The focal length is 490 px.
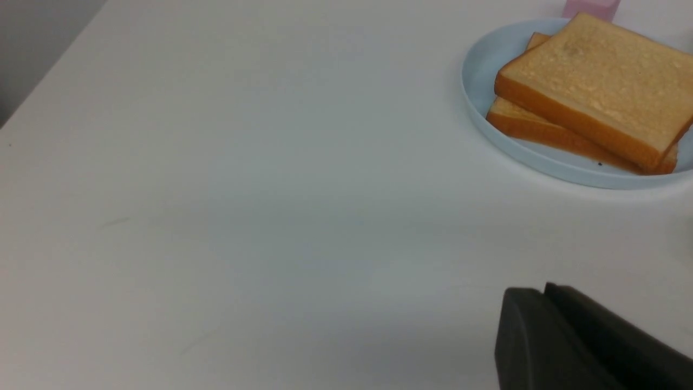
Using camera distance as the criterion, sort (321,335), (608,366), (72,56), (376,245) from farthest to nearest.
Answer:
(72,56) → (376,245) → (321,335) → (608,366)

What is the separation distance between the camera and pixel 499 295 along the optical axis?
0.253 metres

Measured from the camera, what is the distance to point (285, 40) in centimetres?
42.5

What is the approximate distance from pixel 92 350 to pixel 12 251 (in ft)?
0.289

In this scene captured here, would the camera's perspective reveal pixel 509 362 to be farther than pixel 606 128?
No

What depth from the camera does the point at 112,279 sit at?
0.260 meters

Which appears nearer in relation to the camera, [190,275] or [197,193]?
[190,275]

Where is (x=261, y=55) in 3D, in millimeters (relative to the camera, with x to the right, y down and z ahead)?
(-74, -122, 410)

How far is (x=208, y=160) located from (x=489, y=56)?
23.6 centimetres

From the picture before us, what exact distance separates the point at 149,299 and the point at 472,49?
0.291 m

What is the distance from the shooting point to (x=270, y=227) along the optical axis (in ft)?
0.932

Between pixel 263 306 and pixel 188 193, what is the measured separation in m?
0.098

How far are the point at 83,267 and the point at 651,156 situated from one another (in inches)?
12.86

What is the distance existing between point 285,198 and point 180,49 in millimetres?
200

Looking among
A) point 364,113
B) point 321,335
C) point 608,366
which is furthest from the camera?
point 364,113

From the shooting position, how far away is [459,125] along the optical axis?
0.346 meters

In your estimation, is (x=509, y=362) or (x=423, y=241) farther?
(x=423, y=241)

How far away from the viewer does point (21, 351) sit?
0.234 meters

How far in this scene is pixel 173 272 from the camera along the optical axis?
0.865 feet

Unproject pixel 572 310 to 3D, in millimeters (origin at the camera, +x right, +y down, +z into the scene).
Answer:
(45, 22, 100)

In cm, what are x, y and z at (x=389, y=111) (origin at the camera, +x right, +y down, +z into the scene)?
(2.9, -6.5, 35.8)

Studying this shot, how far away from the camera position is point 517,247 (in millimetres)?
274

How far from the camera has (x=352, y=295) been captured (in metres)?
0.253
